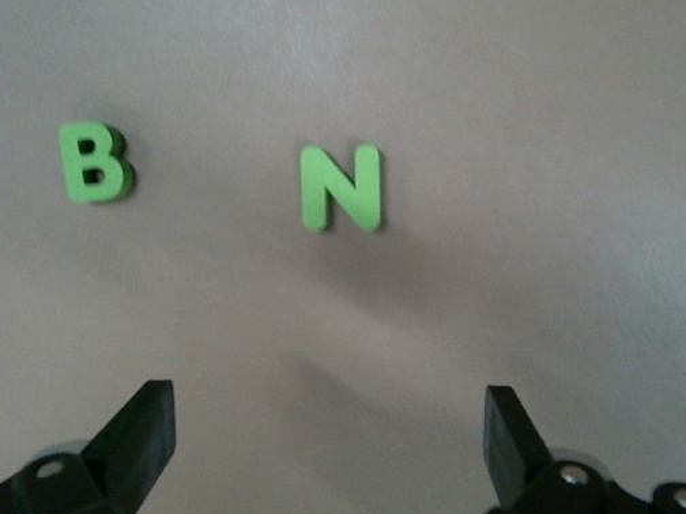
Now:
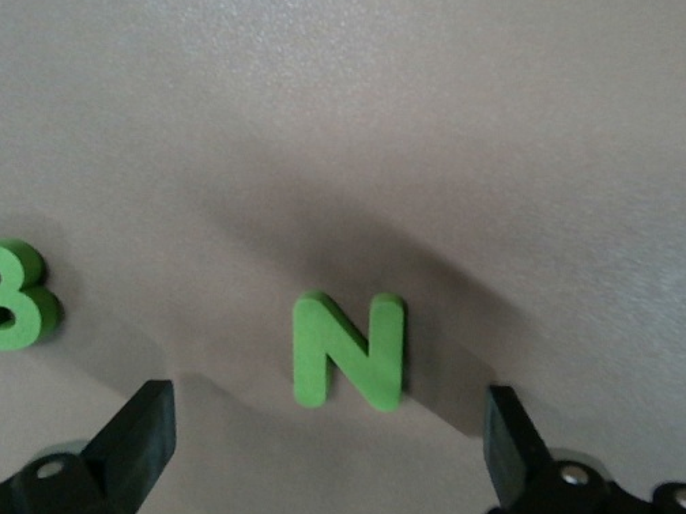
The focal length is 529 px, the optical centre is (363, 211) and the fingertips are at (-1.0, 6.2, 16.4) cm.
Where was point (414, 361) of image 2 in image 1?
[389, 194]
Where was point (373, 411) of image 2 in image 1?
[360, 231]
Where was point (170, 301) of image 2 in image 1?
[213, 160]
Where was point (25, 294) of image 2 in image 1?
[112, 157]
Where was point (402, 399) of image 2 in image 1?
[381, 224]
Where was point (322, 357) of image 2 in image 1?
[322, 190]
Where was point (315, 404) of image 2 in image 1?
[318, 226]
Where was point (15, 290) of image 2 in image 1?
[106, 153]
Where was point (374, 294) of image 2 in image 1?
[358, 143]
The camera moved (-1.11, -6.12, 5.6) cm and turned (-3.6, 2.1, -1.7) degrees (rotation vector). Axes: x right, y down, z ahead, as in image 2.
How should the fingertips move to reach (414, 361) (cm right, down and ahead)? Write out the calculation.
Match in image 1: (389, 194)
Lens distortion: small
Without the rotation = (389, 194) rotated by (3.6, -2.1, 1.7) degrees = (371, 161)
Disparity in y = 161 − 361 = -200 px
Pixels from centre = 161 − 211 = -50 px
Depth = (focal length × move down − pixels from centre × move ahead) / disparity = (529 × (-6.12) − (-50) × 5.6) / (-200) = (-3237.48 − (-280)) / (-200) = -2957.48 / (-200) = 14.8 cm
Right of the camera = (x − centre x) × depth / focal length = (414 − 363) × 14.8 / 529 = 1.4 cm
Down from the camera = (y − centre y) × depth / focal length = (361 − 211) × 14.8 / 529 = 4.2 cm
Offset = (right, down, depth) − fingertips = (1.4, 4.2, 14.8) − (-1.0, 6.2, 16.4) = (2.4, -2.0, -1.6) cm
Is that point where the fingertips would close? no
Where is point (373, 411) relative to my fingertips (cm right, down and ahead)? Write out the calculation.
Match in image 1: (360, 231)
Lens distortion: small
Without the rotation = (360, 231) rotated by (3.6, -2.1, 1.7) degrees = (341, 197)
Disparity in y = 197 − 411 = -214 px
Pixels from centre = 197 − 211 = -14 px
Depth = (focal length × move down − pixels from centre × move ahead) / disparity = (529 × (-6.12) − (-14) × 5.6) / (-214) = (-3237.48 − (-78.4)) / (-214) = -3159.08 / (-214) = 14.8 cm
Right of the camera = (x − centre x) × depth / focal length = (373 − 363) × 14.8 / 529 = 0.3 cm
Down from the camera = (y − centre y) × depth / focal length = (411 − 211) × 14.8 / 529 = 5.6 cm
Offset = (right, down, depth) − fingertips = (0.3, 5.6, 14.8) − (-1.0, 6.2, 16.4) = (1.3, -0.6, -1.6) cm
Is that point where the fingertips would close? yes
